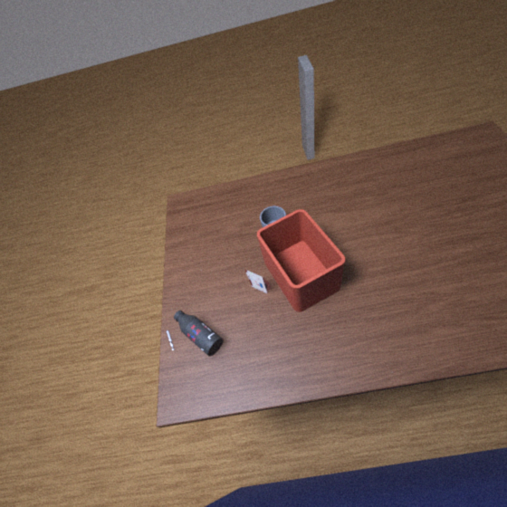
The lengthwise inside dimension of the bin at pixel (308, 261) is 19 cm.
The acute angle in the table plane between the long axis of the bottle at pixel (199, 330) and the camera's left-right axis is 40 deg.
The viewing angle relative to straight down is 34 deg.
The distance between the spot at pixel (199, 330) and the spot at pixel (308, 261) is 36 cm.
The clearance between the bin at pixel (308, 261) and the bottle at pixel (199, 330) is 20 cm.
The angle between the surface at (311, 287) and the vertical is 0 deg.
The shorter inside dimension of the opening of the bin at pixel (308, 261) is 13 cm.
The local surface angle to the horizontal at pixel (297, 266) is 0 deg.
